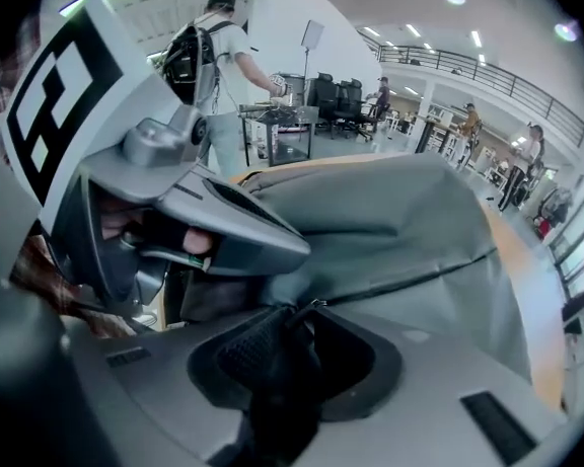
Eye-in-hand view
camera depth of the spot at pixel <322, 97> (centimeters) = 228.6
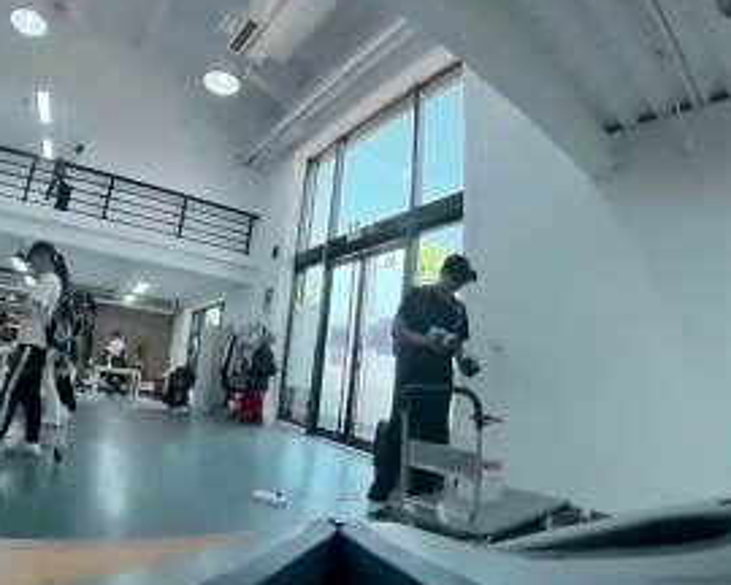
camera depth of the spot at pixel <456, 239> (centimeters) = 404.4
